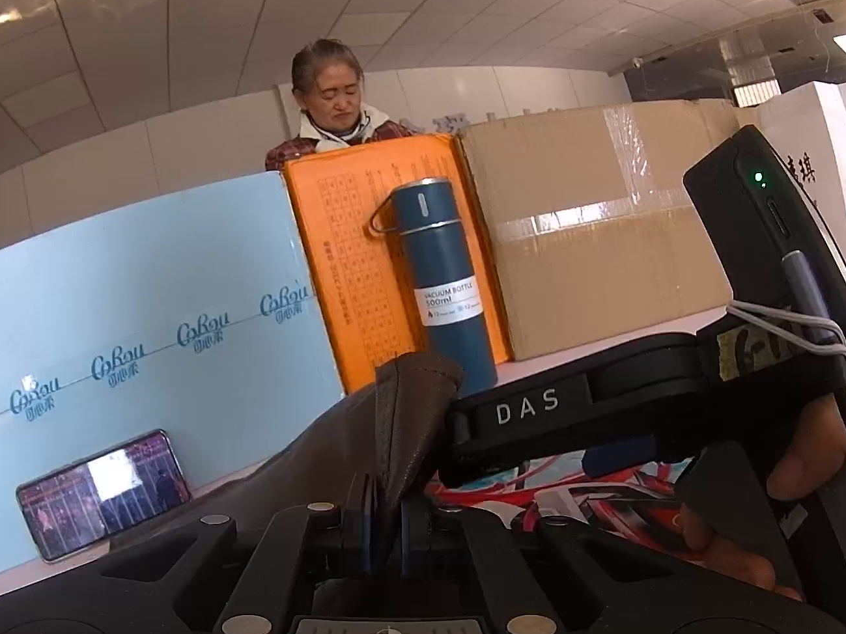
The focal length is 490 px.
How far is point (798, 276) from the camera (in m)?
0.087
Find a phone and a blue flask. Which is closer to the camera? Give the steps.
Phone: at (101, 495), depth ≈ 37.1 cm
Blue flask: at (430, 231), depth ≈ 46.6 cm
Compare the depths: 37.1 < 46.6
Closer: phone
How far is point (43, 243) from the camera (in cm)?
34.8
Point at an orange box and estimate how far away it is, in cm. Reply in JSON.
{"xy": [362, 278], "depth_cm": 52.1}
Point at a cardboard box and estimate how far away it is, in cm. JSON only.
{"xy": [601, 246], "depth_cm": 53.0}
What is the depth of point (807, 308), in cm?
8.5
